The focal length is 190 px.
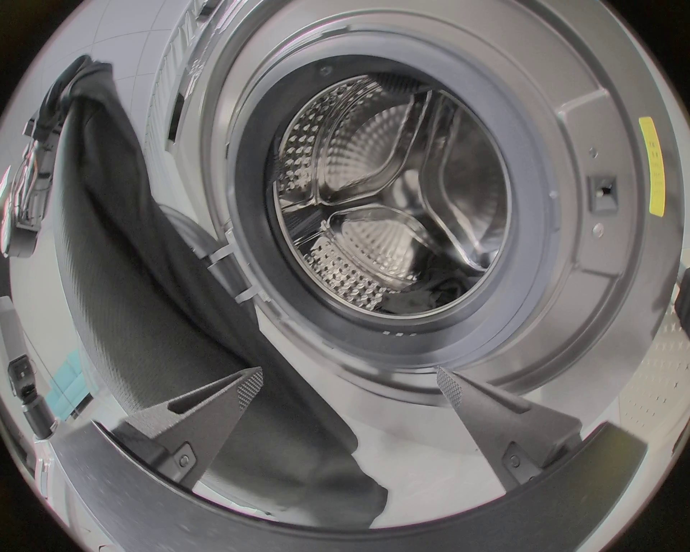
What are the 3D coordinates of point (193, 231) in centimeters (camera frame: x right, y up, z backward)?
(-23.6, 6.9, -23.6)

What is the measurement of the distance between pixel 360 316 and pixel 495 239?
32.4 centimetres

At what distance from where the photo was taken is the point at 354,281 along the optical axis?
0.51m

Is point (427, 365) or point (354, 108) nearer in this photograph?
point (427, 365)

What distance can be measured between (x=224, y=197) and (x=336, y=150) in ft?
1.05

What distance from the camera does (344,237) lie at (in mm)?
538

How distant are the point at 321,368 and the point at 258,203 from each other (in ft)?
0.98

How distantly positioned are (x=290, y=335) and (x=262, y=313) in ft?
0.22

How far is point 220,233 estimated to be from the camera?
0.882 feet

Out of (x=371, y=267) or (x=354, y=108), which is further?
(x=371, y=267)

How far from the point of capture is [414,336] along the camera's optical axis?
0.741ft

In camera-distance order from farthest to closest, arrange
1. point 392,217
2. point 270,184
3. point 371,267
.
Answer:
point 371,267
point 392,217
point 270,184

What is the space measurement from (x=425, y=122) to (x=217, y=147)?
13.70 inches

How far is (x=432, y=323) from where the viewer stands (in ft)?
0.72

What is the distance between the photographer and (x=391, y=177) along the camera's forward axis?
0.36 meters

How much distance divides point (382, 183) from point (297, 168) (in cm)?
20.7

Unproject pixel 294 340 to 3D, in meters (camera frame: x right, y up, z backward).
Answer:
(-0.096, -0.120, -0.331)

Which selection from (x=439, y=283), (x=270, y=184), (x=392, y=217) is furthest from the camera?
(x=392, y=217)

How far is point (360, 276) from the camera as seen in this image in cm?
52.3

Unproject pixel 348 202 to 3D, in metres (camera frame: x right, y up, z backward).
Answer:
(0.005, 0.185, -0.456)

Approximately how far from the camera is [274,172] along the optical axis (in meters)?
0.23

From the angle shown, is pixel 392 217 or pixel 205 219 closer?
pixel 205 219

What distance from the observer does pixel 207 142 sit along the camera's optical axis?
0.591 feet
